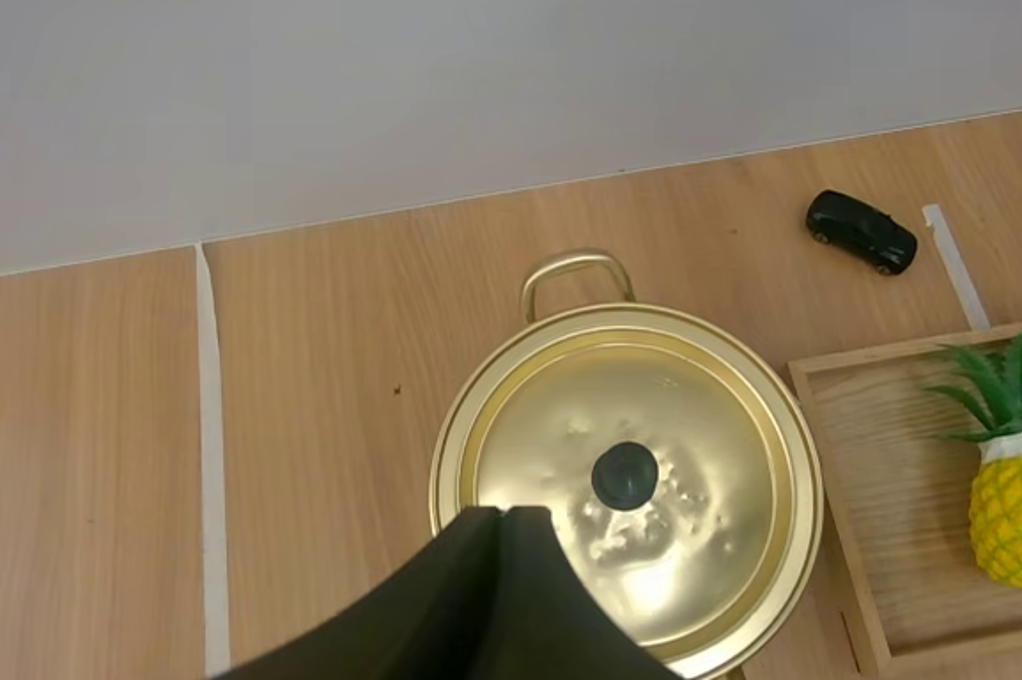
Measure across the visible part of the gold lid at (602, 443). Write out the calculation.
True size ≈ 17.1 cm
Edge pixels: (475, 370), (812, 566)
Size in pixels = √((812 - 475)² + (566 - 370)²) = 390 px
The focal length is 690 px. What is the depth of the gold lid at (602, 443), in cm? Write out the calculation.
Distance = focal length × true size / size in pixels = 690 × 17.1 / 390 = 30.3 cm
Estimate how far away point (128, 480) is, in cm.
37.3
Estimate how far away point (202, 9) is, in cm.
27.2
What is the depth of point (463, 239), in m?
0.424
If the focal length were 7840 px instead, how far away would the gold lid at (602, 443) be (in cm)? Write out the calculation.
Distance = focal length × true size / size in pixels = 7840 × 17.1 / 390 = 343.8 cm
